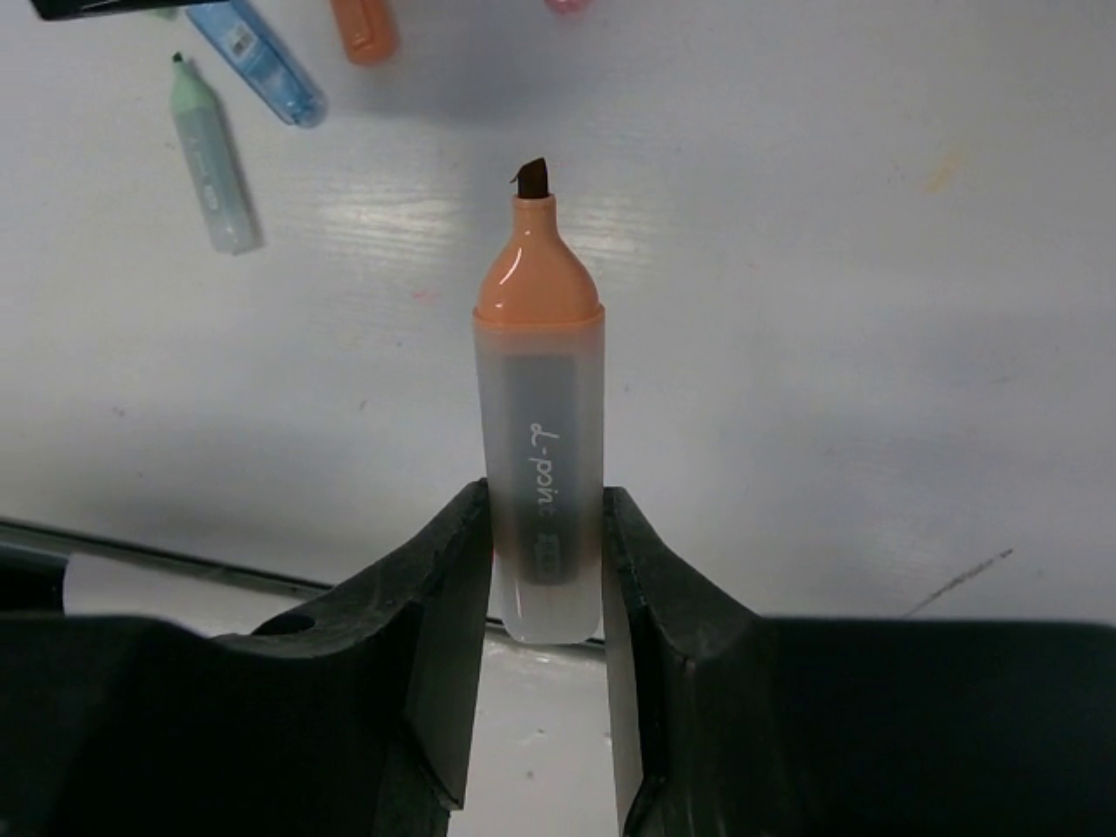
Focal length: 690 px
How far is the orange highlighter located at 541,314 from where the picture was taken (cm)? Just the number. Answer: 11.5
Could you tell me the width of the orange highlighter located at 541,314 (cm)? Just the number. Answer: 2.2
